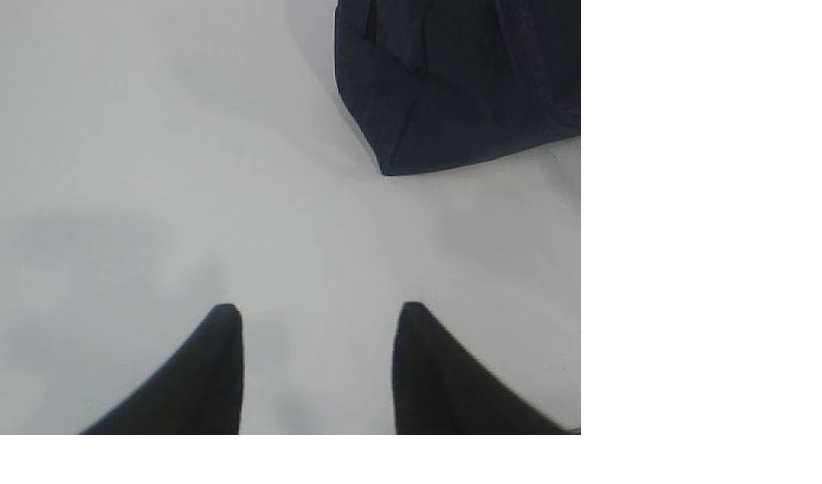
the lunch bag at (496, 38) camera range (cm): 31.8
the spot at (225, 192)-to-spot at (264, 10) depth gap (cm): 12.3
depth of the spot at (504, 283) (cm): 37.8
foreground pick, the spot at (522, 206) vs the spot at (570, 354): spot at (570, 354)
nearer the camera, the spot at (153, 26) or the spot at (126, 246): spot at (126, 246)
